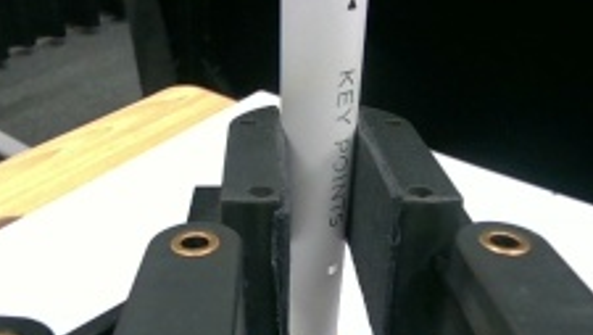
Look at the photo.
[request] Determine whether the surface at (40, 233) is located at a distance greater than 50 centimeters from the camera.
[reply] no
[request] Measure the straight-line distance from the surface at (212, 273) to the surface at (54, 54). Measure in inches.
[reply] 97.3 inches
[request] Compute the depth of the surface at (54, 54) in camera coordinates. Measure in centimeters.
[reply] About 228.3 centimeters.
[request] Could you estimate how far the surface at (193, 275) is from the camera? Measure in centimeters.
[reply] 6.0 centimeters or so.
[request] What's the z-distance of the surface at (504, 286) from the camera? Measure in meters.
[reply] The surface at (504, 286) sits about 0.061 meters away.
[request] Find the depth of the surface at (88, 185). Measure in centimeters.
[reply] Looks like 37.7 centimeters.
